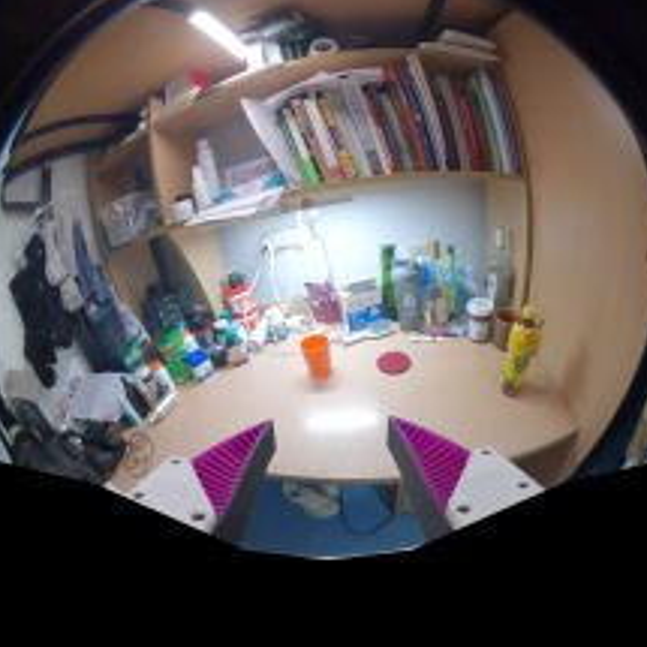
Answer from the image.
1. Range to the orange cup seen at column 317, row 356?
The depth is 64.6 cm.
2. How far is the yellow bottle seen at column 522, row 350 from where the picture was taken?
Roughly 40.5 cm.
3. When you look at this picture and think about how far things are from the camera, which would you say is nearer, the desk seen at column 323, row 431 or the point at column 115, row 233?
The desk seen at column 323, row 431 is closer.
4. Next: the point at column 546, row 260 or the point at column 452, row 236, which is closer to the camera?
The point at column 546, row 260, it seems.
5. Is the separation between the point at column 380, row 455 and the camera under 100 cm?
yes
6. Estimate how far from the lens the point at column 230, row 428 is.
Approximately 56.1 cm.
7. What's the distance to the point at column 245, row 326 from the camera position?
Roughly 93.7 cm.
